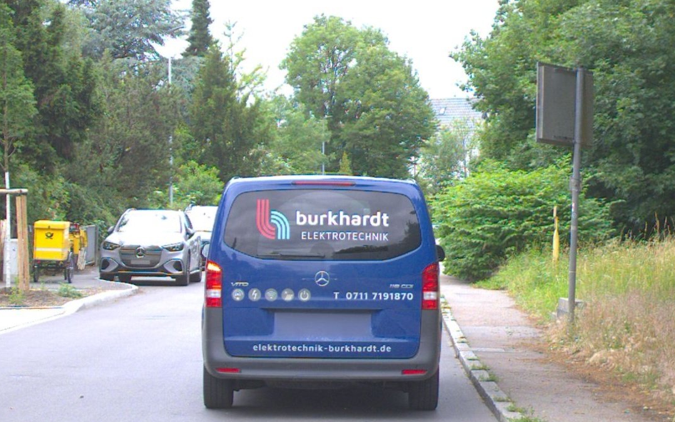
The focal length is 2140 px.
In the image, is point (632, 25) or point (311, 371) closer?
point (311, 371)

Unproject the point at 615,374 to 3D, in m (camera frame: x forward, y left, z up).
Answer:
(20.36, -2.65, -1.55)

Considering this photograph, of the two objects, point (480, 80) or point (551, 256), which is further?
point (480, 80)

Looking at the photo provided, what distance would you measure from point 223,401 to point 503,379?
3.45 metres

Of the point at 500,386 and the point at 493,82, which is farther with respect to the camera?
the point at 493,82

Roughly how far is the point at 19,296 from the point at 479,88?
91.3 feet

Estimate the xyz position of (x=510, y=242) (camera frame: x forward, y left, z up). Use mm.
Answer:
(47222, -3810, -702)

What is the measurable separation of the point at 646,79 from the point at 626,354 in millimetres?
28646

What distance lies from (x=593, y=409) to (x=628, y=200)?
3181 centimetres

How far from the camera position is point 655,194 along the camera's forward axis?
49737 mm

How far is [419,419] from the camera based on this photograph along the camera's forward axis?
16467 mm

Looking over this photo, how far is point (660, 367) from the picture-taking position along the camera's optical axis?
20.6m

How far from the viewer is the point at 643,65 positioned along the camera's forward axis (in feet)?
164

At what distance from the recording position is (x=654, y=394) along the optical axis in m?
18.1

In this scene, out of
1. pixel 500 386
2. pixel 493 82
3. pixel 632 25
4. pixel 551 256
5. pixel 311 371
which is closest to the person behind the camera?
pixel 311 371

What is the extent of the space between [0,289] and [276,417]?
20700mm

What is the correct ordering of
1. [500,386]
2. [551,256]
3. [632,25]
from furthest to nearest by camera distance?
[632,25] > [551,256] > [500,386]

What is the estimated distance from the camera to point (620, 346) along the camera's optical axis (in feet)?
72.7

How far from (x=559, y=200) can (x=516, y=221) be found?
3.73 ft

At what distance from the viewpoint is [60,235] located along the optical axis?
4326 centimetres

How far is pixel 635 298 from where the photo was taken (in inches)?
990

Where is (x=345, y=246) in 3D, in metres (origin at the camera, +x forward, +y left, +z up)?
(15.81, -0.06, -0.26)

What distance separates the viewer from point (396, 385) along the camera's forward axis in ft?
52.0
